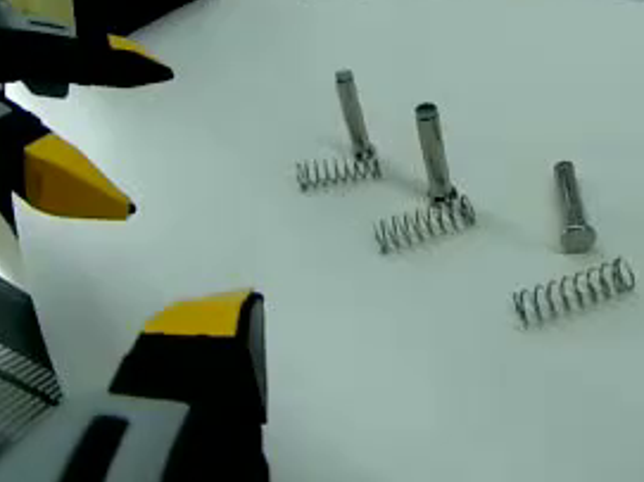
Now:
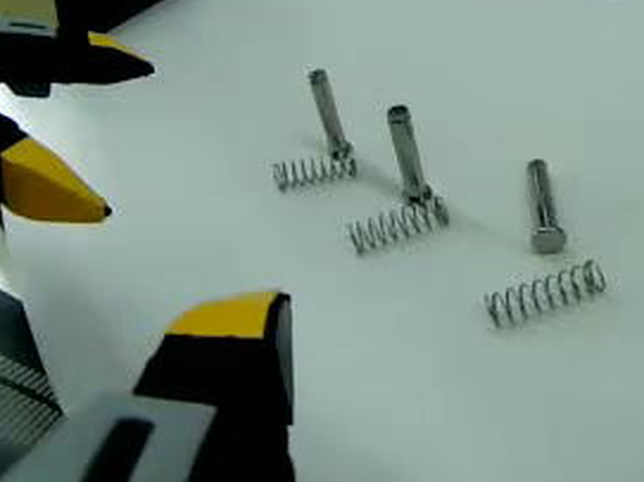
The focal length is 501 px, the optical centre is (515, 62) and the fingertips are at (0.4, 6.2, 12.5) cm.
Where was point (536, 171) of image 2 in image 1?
[563, 173]
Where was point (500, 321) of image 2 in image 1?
[527, 319]
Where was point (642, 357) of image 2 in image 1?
out of view
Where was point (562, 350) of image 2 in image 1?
[588, 348]
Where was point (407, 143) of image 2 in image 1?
[434, 142]
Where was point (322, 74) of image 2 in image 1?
[348, 75]
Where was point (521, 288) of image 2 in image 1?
[550, 285]
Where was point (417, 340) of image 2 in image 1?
[442, 338]
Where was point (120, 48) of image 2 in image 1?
[140, 52]
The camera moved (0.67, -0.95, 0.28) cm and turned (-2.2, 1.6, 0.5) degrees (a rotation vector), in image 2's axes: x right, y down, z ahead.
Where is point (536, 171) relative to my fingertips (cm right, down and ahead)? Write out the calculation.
Match in image 1: (563, 173)
Lens distortion: small
With the camera's turn undone = (563, 173) rotated by (2.2, -1.6, -0.5) degrees = (549, 152)
Disparity in y = 152 - 171 = -19 px
Pixels from centre = 152 - 62 = 90 px
Depth = (focal length · move down - pixels from centre · move ahead) / disparity = (501 · (-0.95) - 90 · 0.28) / (-19) = (-475.95 - 25.2) / (-19) = -501.15 / (-19) = 26.4 cm
Right of the camera ≈ 1.1 cm
Down from the camera ≈ 5.9 cm
Offset = (right, down, depth) - fingertips = (1.1, 5.9, 26.4) - (0.4, 6.2, 12.5) = (0.7, -0.3, 13.9) cm
Between the fingers? no
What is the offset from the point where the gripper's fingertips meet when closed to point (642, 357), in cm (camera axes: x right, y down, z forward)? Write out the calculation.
Match in image 1: out of view, so can't triangulate
Depth ≈ 17.3 cm
Right of the camera ≈ 5.2 cm
Down from the camera ≈ 12.0 cm
Offset = (right, down, depth) - fingertips = (5.2, 12.0, 17.3) - (0.4, 6.2, 12.5) = (4.8, 5.8, 4.8) cm
Between the fingers? no
